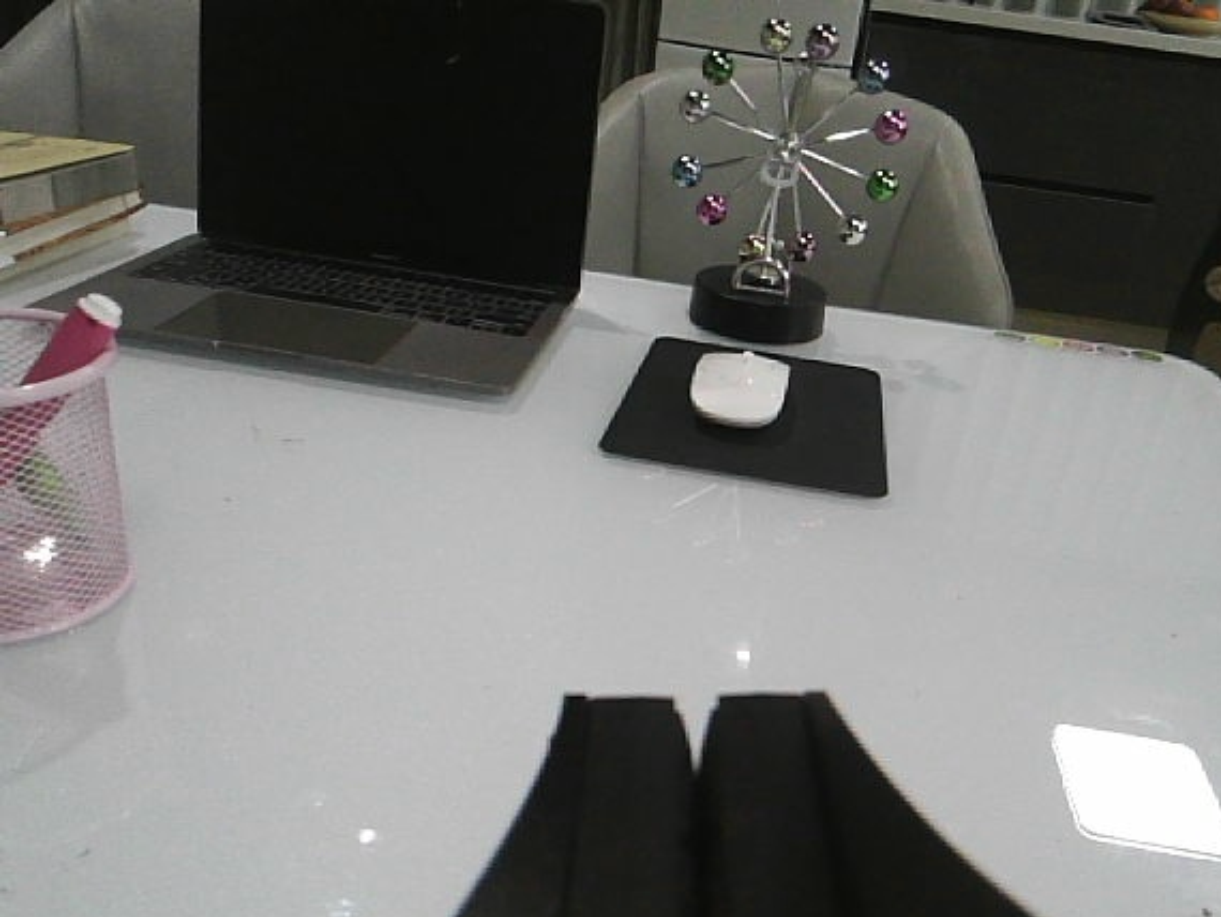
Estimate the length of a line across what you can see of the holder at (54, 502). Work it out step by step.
Physical size ≈ 11.7 cm
Edge pixels: (65, 313), (65, 630)
Apparent size = 630 - 313 = 317 px
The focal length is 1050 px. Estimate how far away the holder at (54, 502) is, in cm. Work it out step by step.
Distance from the camera = focal length · physical size / apparent size = 1050 · 11.7 / 317 = 38.8 cm
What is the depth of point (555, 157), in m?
0.79
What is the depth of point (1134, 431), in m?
0.72
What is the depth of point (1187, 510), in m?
0.62
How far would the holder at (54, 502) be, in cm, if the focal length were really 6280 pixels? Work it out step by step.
Distance from the camera = focal length · physical size / apparent size = 6280 · 11.7 / 317 = 231.8 cm
